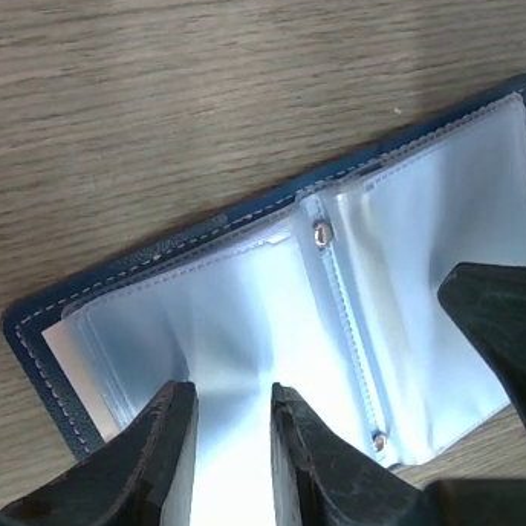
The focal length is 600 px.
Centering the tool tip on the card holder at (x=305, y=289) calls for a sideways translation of 0.020 m to the right.
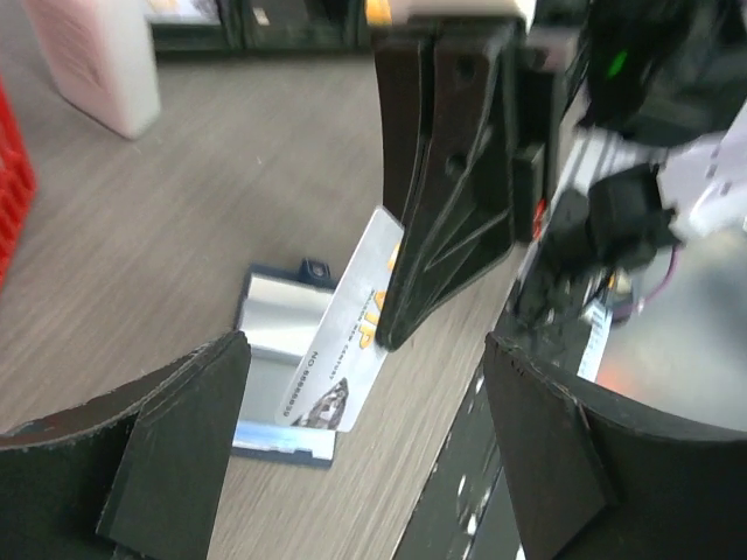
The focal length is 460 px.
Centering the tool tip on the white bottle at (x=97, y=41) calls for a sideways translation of 0.182 m to the left.
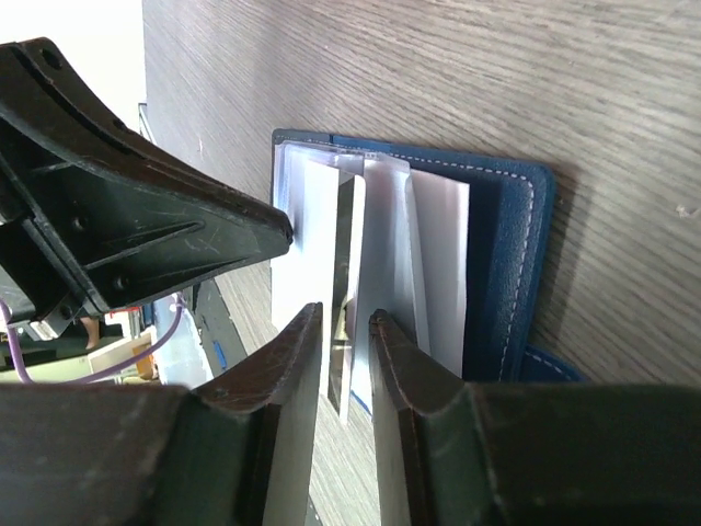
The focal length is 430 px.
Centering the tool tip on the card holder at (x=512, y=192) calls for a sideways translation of 0.040 m to the right.
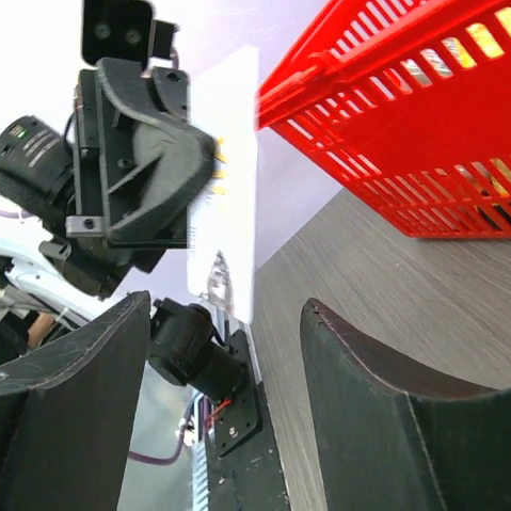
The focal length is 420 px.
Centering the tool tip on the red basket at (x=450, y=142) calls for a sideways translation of 0.158 m to the right.
